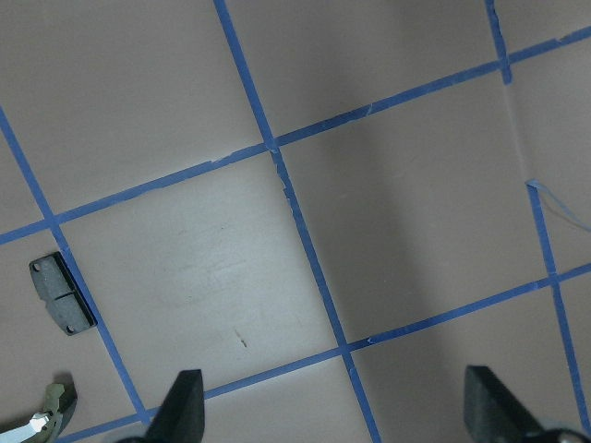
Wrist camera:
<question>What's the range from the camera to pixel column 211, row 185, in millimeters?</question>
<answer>Looks like 435 millimeters.</answer>
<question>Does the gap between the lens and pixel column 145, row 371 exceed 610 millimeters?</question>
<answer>Nope</answer>
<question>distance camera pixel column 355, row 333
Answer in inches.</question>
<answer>Around 18.6 inches.</answer>
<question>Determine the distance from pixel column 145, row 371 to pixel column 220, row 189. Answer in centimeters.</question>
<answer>Roughly 22.2 centimeters in a straight line.</answer>
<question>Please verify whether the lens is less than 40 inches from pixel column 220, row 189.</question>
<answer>Yep</answer>
